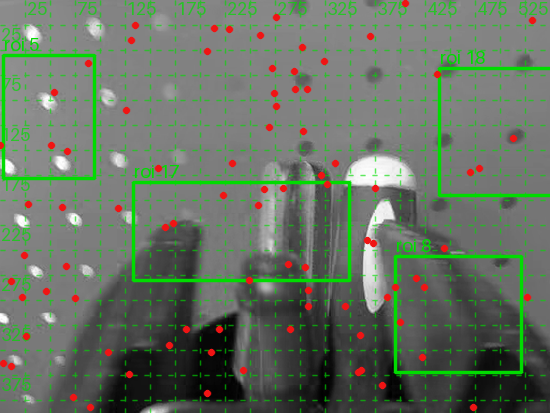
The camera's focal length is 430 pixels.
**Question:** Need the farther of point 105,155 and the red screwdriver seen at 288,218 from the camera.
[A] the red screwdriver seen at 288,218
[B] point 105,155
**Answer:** B

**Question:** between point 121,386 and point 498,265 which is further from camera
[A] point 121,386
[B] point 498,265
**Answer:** B

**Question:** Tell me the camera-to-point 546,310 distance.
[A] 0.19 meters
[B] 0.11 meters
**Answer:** A

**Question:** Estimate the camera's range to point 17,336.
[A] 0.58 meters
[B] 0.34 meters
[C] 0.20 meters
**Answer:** C

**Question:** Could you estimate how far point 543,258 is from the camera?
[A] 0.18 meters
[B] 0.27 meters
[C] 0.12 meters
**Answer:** A

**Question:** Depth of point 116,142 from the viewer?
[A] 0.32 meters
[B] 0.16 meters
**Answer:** B

